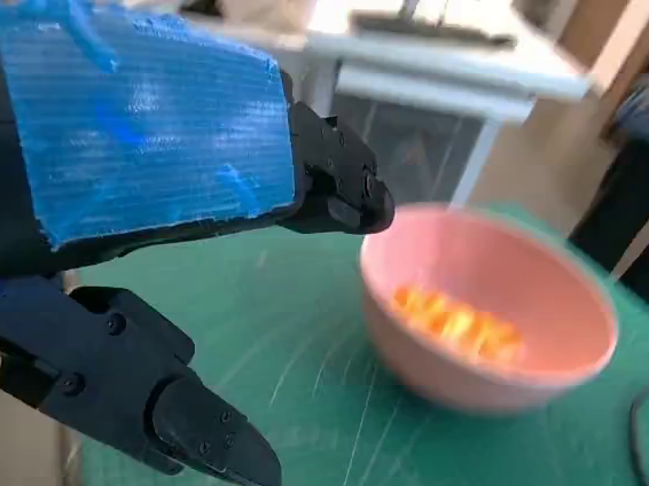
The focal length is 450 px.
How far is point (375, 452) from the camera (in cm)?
32.6
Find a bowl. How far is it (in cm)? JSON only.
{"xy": [489, 263], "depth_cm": 41.9}
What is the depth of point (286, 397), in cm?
35.2
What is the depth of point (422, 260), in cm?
42.5
